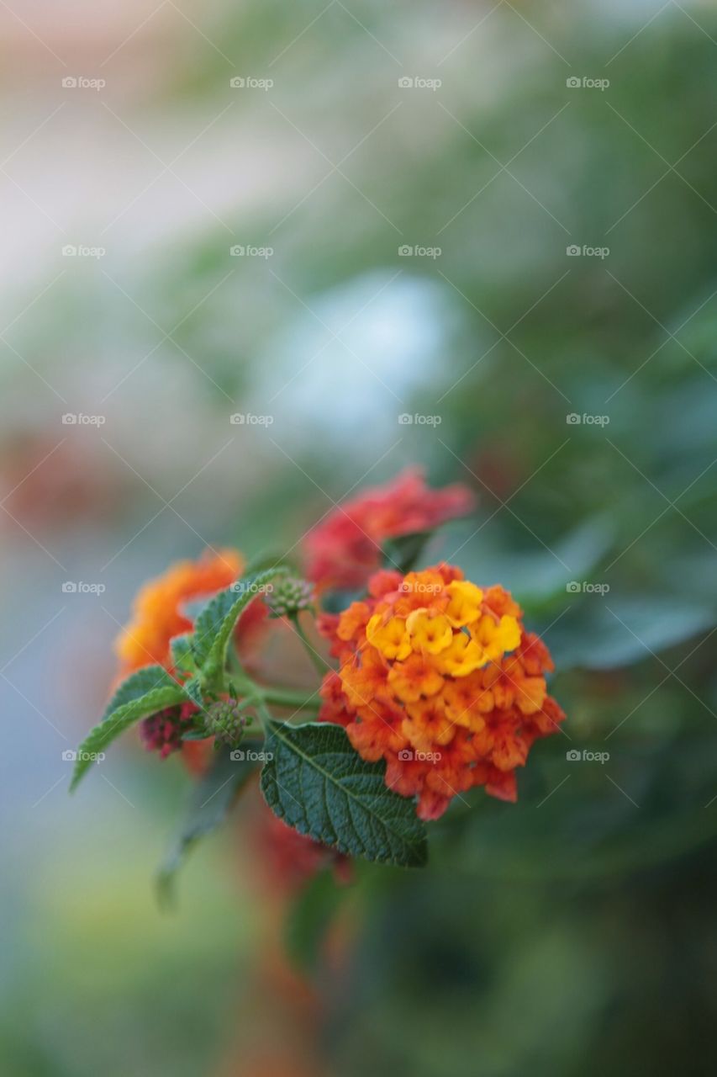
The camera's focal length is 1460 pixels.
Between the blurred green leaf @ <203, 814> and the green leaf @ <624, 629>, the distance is 86 mm.
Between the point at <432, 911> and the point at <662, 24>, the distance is 230 mm.
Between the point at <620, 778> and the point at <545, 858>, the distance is 25 mm.
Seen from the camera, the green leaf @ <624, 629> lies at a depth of 276 mm.
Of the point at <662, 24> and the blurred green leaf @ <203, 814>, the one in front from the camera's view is the blurred green leaf @ <203, 814>.
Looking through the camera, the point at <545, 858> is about 299 mm away.
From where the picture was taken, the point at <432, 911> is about 370 mm away.
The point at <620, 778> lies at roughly 309 mm from the camera.
